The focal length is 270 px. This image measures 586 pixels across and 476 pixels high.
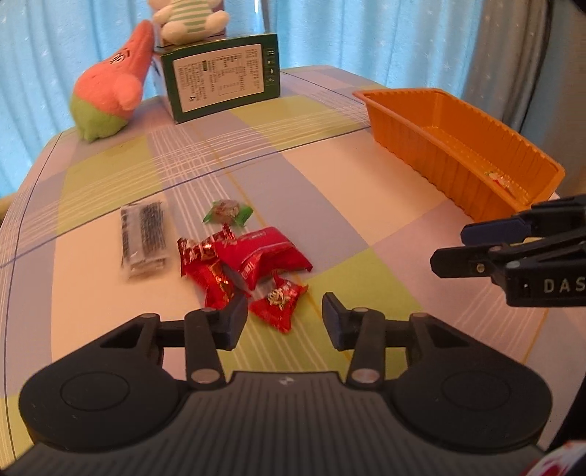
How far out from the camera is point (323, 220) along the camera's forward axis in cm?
25.0

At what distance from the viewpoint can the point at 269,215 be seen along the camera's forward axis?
0.25 metres

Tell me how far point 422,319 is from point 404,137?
260 mm

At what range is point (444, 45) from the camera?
682mm

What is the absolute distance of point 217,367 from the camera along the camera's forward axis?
0.06 m

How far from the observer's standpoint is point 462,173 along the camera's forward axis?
227 mm

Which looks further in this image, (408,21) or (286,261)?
(408,21)

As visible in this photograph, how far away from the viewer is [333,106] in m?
0.44

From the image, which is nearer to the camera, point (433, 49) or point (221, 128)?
point (221, 128)

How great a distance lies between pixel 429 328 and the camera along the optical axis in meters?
0.08

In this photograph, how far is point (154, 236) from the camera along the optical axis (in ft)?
0.70

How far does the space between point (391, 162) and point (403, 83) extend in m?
0.74

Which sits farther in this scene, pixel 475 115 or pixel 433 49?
pixel 433 49

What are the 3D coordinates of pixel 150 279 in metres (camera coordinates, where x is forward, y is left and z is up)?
(0.204, 0.111, -0.039)

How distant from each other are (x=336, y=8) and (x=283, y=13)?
0.16 m

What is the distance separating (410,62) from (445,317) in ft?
3.09

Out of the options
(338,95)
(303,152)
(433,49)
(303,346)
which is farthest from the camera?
(433,49)

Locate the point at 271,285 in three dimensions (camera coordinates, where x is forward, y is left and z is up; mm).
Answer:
(197, 10, -39)

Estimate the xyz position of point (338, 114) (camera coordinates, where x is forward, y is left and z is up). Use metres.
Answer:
(0.415, -0.087, 0.191)

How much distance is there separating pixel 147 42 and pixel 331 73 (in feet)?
1.47

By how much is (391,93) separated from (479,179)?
0.20 metres

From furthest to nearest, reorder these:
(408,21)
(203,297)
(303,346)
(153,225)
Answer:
1. (408,21)
2. (153,225)
3. (203,297)
4. (303,346)

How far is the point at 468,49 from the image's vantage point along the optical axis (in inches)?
26.61
